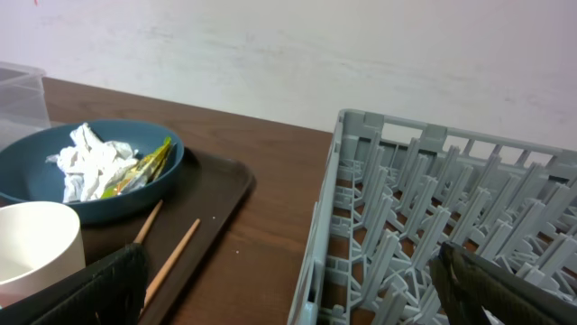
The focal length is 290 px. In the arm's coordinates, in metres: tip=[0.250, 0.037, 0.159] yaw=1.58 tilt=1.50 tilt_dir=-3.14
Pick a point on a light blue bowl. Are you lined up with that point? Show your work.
Light blue bowl: pixel (31, 177)
Spot straight below the gripper: below the image
Offset right in the image ≈ -0.299 m
Offset up in the image ≈ 0.232 m
Image right, in the arm's axes = (cos(yaw), sin(yaw)) = (cos(1.58), sin(1.58)) = (-0.009, 1.000)
Image up, in the arm's axes = (-sin(yaw), cos(yaw)) = (-1.000, -0.009)
Move = offset right * image right + offset up * image up = -0.299 * (-0.009, 1.000) + 0.232 * (-1.000, -0.009) = (-0.229, -0.301) m
New position = tip + move = (0.250, 0.037) + (-0.229, -0.301) = (0.021, -0.264) m
Length of the move = sqrt((-0.229)^2 + (-0.301)^2) = 0.378 m
Lined up (within 0.02 m)? 0.378 >= 0.02, so no
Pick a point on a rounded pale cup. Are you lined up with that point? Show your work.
Rounded pale cup: pixel (41, 237)
Spot straight below the gripper: below the image
Offset right in the image ≈ -0.177 m
Offset up in the image ≈ 0.097 m
Image right, in the arm's axes = (cos(yaw), sin(yaw)) = (cos(1.58), sin(1.58)) = (-0.009, 1.000)
Image up, in the arm's axes = (-sin(yaw), cos(yaw)) = (-1.000, -0.009)
Move = offset right * image right + offset up * image up = -0.177 * (-0.009, 1.000) + 0.097 * (-1.000, -0.009) = (-0.095, -0.178) m
New position = tip + move = (0.250, 0.037) + (-0.095, -0.178) = (0.155, -0.141) m
Length of the move = sqrt((-0.095)^2 + (-0.178)^2) = 0.202 m
Lined up (within 0.02 m)? 0.202 >= 0.02, so no
